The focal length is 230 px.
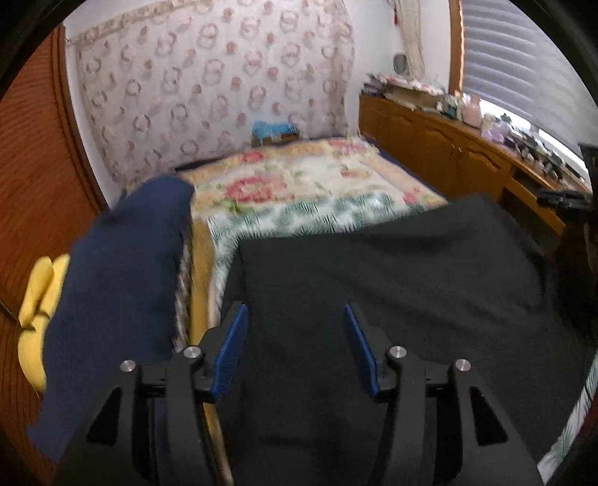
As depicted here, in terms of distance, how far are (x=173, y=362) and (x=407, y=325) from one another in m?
0.197

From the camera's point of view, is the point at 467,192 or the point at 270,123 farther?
the point at 270,123

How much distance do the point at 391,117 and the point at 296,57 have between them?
89.8 centimetres

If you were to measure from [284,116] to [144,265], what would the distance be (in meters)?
1.883

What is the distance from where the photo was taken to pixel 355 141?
1.293 meters

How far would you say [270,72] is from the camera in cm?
139.4

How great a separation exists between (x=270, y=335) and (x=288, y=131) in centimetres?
176.1

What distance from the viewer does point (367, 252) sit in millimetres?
261

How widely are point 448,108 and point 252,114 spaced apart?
1.544 meters

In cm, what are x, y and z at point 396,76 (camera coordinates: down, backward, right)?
(-151.6, -146.0, 87.4)

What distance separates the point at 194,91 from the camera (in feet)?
4.207

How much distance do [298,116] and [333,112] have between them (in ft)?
1.086

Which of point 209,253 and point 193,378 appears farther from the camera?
point 209,253

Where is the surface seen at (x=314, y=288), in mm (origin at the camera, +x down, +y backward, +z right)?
(39, -224, 17)

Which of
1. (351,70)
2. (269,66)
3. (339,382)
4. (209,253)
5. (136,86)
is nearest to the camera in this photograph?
(339,382)

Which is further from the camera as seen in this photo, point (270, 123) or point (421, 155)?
point (270, 123)

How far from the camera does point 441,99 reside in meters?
1.207

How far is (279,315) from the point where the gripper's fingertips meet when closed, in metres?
0.074

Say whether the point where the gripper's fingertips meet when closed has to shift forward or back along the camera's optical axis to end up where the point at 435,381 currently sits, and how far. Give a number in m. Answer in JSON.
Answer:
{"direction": "back", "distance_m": 0.070}

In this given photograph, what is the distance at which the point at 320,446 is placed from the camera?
11.9 cm

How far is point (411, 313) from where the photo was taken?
0.200 metres

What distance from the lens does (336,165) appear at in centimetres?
104.9

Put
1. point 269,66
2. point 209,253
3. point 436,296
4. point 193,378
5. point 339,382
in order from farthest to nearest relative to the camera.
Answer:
point 269,66 > point 209,253 > point 436,296 > point 339,382 > point 193,378

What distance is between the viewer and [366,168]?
40.57 inches

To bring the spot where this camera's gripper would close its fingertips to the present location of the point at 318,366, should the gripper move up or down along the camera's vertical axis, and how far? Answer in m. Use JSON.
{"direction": "down", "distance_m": 0.061}

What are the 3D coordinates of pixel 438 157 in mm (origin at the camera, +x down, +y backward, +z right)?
(-611, -1240, 941)

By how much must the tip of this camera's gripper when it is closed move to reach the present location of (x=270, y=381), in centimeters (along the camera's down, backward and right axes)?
(6.8, -2.5, -2.1)
